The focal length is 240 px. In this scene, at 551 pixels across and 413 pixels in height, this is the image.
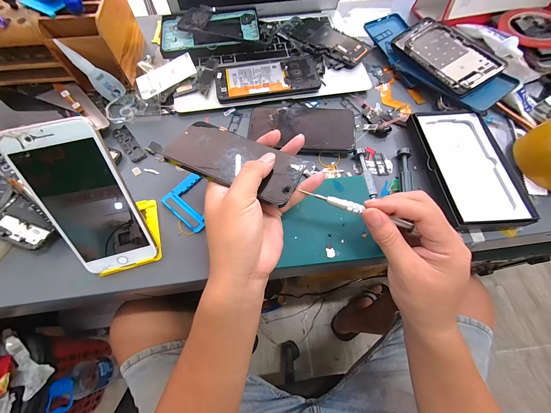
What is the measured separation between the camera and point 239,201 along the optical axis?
0.674 feet

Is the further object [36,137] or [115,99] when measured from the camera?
[115,99]

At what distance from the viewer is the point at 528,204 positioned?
28.5cm

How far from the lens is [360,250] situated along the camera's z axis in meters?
0.267

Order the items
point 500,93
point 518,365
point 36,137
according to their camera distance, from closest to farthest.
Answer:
point 36,137 → point 500,93 → point 518,365

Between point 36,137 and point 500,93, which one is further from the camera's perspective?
point 500,93

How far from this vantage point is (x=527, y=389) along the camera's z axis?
811 millimetres

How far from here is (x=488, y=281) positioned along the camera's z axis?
0.961 m

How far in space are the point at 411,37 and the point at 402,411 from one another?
62.5 cm

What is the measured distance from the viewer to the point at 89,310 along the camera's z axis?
2.560ft

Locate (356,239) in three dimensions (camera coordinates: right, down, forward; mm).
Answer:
(94, 38, 273)

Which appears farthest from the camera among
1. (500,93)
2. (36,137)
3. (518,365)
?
(518,365)

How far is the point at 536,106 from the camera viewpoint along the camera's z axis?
0.361 metres

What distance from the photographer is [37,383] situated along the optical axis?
0.529 m

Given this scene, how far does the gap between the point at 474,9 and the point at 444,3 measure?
0.054 meters

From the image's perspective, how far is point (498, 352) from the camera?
85.9 cm

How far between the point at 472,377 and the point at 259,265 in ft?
0.847

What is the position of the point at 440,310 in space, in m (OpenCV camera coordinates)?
(0.156, 0.099, 0.223)

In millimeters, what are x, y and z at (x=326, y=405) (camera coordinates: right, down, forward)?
(95, 371, 437)

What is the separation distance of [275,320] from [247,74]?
2.740 feet

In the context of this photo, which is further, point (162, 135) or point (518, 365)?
point (518, 365)

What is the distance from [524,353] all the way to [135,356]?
49.57 inches

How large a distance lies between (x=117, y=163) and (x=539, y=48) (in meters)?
0.679
